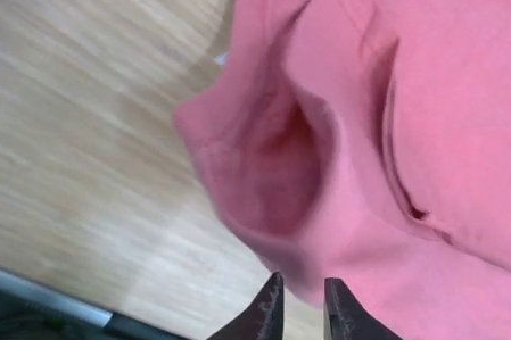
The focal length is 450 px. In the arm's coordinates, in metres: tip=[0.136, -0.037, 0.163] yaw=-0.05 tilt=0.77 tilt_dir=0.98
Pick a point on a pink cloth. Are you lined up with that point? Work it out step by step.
Pink cloth: at (425, 131)
Spot straight below the gripper: (198, 208)
Error right in the picture: about 0.177 m
Error up in the picture: about 0.047 m
Picture right, in the arm's axes = (cos(yaw), sin(yaw)) = (cos(-0.05), sin(-0.05)) = (0.999, -0.050)
Picture up, in the arm's axes = (-sin(yaw), cos(yaw)) = (0.050, 0.999)
Move = error right * picture right + error up * picture up = 0.177 * (0.999, -0.050) + 0.047 * (0.050, 0.999) = (0.179, 0.038) m
New position = tip + move = (0.136, -0.037) + (0.179, 0.038) = (0.315, 0.001) m
Length of the move = sqrt(0.179^2 + 0.038^2) = 0.183 m
Lined up (within 0.02 m)? 0.183 >= 0.02, so no
